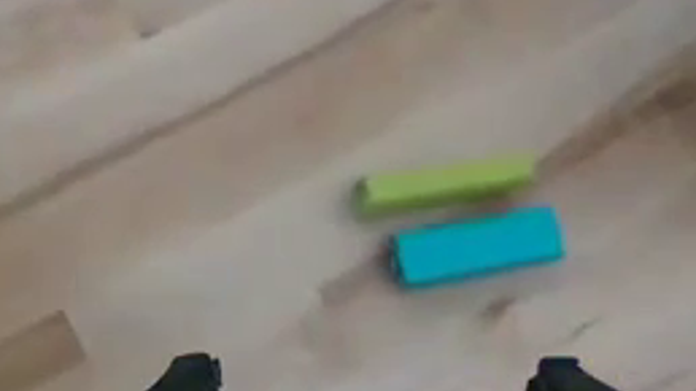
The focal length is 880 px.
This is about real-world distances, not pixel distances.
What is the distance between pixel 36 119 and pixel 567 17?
0.257 metres

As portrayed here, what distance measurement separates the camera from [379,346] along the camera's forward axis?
1.227 ft

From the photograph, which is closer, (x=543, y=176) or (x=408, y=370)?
(x=408, y=370)

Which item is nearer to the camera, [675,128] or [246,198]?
[246,198]

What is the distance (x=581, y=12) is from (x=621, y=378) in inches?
7.05

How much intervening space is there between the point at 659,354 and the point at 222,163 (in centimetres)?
21.7

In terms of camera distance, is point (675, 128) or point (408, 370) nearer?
point (408, 370)

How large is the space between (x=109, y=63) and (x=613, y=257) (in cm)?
24.5

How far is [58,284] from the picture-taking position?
1.140 ft

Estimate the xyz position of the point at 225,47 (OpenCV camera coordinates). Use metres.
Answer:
(-0.055, -0.066, 0.391)

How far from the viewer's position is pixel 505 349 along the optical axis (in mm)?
388

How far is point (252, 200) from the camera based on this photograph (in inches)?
14.82

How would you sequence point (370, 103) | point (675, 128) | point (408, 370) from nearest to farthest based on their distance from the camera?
1. point (408, 370)
2. point (370, 103)
3. point (675, 128)

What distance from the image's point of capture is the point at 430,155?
1.322 feet

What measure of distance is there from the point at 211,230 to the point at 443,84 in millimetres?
130

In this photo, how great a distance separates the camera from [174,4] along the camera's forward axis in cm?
39.1

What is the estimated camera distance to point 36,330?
34.1 centimetres

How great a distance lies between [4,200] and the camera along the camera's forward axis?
1.150 feet

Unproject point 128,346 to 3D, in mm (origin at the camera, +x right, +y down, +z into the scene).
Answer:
(-90, 62, 348)

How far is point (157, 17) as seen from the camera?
38.7 cm

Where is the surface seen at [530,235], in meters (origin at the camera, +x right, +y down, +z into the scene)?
(0.079, 0.018, 0.388)

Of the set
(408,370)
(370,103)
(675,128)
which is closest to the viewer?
(408,370)

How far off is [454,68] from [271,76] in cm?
8.8
